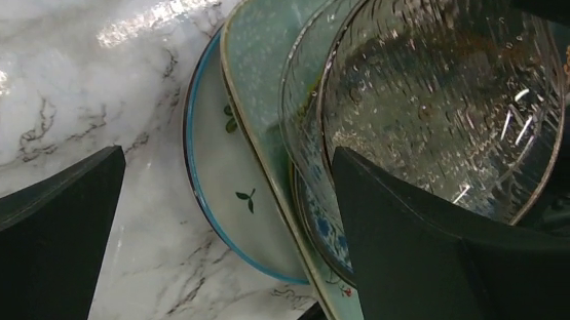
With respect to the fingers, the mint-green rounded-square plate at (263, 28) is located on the right.
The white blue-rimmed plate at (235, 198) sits 11 centimeters from the gripper's fingertips.
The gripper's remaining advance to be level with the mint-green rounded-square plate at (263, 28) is 10 centimeters.
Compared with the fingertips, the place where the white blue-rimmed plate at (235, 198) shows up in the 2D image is lower.
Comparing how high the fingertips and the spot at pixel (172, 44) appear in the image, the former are lower.
